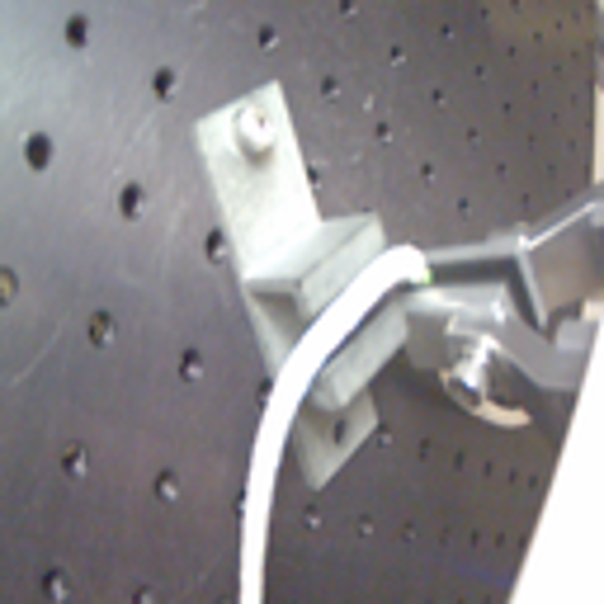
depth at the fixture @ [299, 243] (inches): 5
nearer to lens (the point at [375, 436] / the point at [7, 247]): point at [7, 247]
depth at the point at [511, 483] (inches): 9
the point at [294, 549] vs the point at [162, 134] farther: point at [294, 549]
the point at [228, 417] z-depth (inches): 5
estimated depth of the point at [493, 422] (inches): 8
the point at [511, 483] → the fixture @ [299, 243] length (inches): 6
